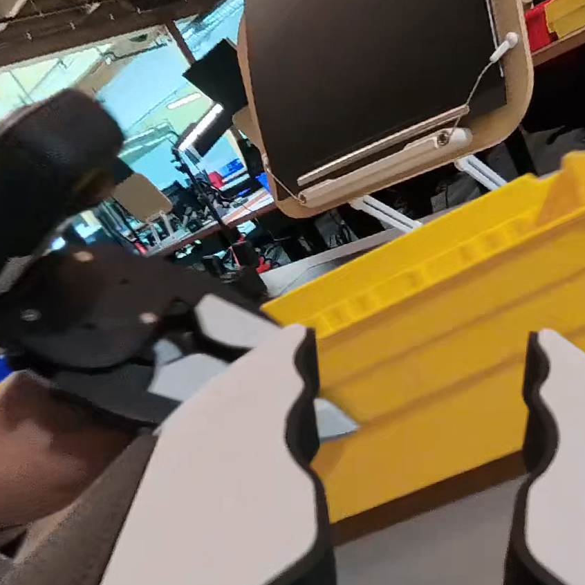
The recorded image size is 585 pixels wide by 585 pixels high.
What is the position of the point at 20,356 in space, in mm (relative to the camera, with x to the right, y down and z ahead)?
(-100, 28, 247)

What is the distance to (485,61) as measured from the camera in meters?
0.447

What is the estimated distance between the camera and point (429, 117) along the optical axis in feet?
1.628

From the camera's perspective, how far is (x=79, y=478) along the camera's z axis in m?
0.276

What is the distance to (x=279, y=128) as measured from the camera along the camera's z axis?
0.641m

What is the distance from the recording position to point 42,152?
0.198m

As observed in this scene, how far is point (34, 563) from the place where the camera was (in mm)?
77

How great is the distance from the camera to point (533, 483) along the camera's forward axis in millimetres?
76

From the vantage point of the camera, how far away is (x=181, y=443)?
0.095 m

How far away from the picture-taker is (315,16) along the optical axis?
0.588m
